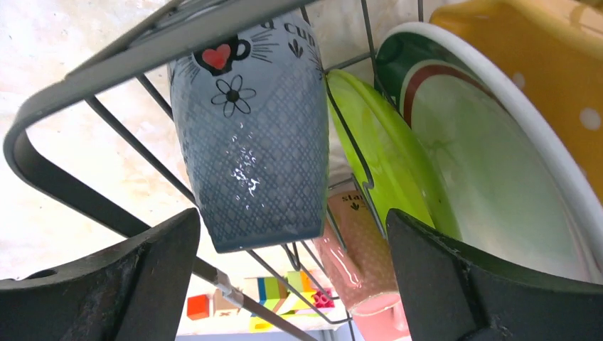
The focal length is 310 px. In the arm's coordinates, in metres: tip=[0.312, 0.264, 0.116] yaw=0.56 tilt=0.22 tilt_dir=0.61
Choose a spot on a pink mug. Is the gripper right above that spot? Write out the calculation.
Pink mug: at (358, 269)
Where the gripper would land: (264, 98)
Offset right in the picture ≈ 0.048 m
Offset up in the picture ≈ -0.090 m
Picture right, in the arm's axes = (cos(yaw), sin(yaw)) = (cos(0.56), sin(0.56)) = (0.847, 0.531)
Picture up, in the arm's axes = (-sin(yaw), cos(yaw)) = (-0.531, 0.847)
Move = offset right × picture right + offset up × picture up = 0.048 × (0.847, 0.531) + (-0.090) × (-0.531, 0.847) = (0.088, -0.051) m
Goal = tip + move = (0.312, 0.264) + (0.088, -0.051) = (0.400, 0.213) m
Length of the move = √(0.088² + (-0.051)²) = 0.102 m
Lined up (within 0.02 m)? 0.102 ≥ 0.02, so no
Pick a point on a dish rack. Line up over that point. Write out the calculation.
Dish rack: at (170, 35)
Where the gripper would land: (264, 98)
Offset right in the picture ≈ -0.028 m
Offset up in the picture ≈ 0.096 m
Picture right, in the arm's axes = (cos(yaw), sin(yaw)) = (cos(0.56), sin(0.56)) = (0.847, 0.531)
Picture up, in the arm's axes = (-sin(yaw), cos(yaw)) = (-0.531, 0.847)
Move = offset right × picture right + offset up × picture up = -0.028 × (0.847, 0.531) + 0.096 × (-0.531, 0.847) = (-0.075, 0.066) m
Goal = tip + move = (0.312, 0.264) + (-0.075, 0.066) = (0.237, 0.330) m
Length of the move = √((-0.075)² + 0.066²) = 0.100 m
Lined up to begin with (within 0.02 m)? 0.100 ≥ 0.02, so no
